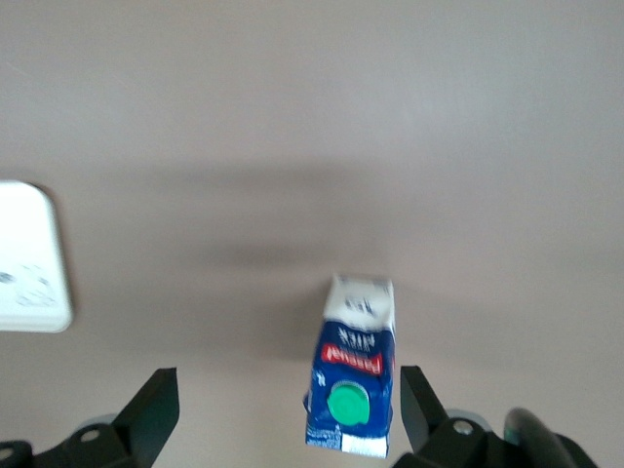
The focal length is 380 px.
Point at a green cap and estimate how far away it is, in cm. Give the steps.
Location: (347, 402)
Opposite edges: (348, 382), (348, 425)
Span in pixels = 425 - 382 = 43 px
Actual span ≈ 3.7 cm
Depth = focal length · actual span / span in pixels = 380 · 3.7 / 43 = 32.7 cm
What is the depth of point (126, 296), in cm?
53.6
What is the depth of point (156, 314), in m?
0.537
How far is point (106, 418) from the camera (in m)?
0.596
